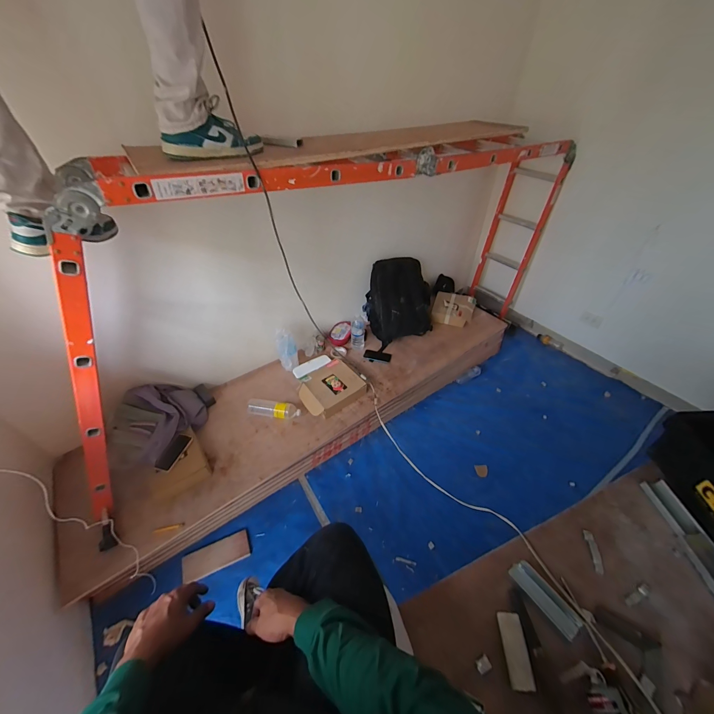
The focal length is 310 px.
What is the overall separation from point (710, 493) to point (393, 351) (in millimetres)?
1334

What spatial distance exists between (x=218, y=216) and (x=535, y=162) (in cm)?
172.9

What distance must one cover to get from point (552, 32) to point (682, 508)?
193.6cm

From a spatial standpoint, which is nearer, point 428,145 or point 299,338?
point 428,145

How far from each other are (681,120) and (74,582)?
2.917m

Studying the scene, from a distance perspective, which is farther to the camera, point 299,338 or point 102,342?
point 299,338

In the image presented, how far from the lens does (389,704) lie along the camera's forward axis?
1.219 ft

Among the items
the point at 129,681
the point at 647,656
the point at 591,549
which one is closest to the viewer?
the point at 129,681

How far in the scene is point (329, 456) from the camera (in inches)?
62.69

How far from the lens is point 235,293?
1.454 metres

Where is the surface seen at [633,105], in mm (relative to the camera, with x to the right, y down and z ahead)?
(1203, -1092, 1368)

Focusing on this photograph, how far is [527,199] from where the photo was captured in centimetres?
188.1

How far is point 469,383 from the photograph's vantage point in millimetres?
1968

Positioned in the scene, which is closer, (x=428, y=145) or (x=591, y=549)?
(x=591, y=549)

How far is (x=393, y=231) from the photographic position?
6.921ft

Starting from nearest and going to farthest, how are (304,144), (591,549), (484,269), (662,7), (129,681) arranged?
(129,681)
(591,549)
(304,144)
(662,7)
(484,269)

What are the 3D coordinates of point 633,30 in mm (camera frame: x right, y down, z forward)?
(1089, -1286, 1239)

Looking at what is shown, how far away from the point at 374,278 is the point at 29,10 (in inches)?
58.15

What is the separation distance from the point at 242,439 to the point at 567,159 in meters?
2.174

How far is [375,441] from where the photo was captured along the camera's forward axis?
1.658 m

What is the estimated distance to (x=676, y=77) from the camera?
1237mm

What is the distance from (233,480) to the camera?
131.4 centimetres

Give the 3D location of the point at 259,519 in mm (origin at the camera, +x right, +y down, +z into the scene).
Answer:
(-428, 714, 1382)
